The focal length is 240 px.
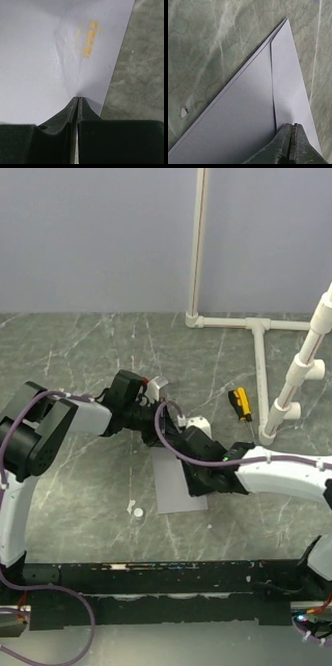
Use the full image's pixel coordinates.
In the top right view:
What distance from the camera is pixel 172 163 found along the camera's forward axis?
89 mm

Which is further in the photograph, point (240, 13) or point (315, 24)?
point (315, 24)

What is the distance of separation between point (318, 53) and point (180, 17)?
103mm

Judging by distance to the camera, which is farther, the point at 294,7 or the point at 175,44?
the point at 294,7

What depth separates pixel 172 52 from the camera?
0.259 ft

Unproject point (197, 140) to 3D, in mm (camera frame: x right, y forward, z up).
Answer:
(-19, 95, -23)

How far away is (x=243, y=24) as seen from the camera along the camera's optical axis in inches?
3.87

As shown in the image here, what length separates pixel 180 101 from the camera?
8.5 cm

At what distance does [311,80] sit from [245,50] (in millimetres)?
74

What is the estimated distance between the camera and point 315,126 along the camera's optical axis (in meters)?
0.19

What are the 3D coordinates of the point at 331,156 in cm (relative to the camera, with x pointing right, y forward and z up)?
(9.5, 25.9, -8.7)

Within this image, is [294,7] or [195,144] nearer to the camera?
[195,144]

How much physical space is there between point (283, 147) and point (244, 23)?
5.4 centimetres

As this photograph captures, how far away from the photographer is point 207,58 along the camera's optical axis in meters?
0.09

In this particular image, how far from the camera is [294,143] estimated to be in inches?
4.10

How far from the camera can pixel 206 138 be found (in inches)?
3.86

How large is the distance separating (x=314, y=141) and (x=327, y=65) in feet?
0.22
